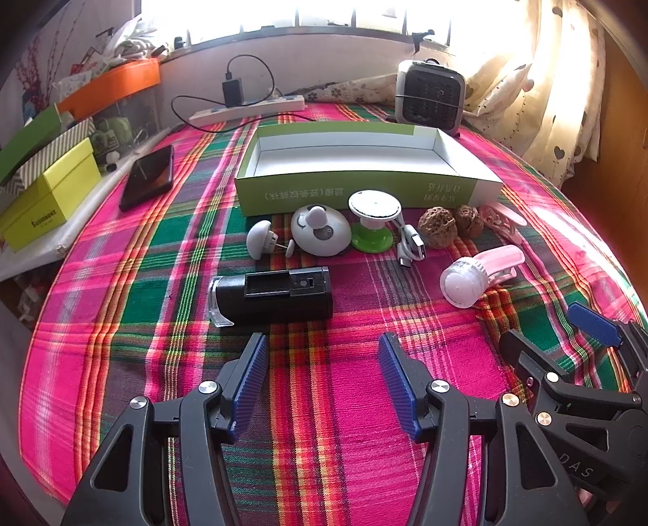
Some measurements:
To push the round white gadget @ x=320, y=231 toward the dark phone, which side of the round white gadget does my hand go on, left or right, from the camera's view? right
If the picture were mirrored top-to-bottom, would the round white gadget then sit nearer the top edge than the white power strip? yes
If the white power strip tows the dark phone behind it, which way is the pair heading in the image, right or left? right
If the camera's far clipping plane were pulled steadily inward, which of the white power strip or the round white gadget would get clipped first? the white power strip
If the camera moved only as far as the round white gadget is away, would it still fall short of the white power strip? yes
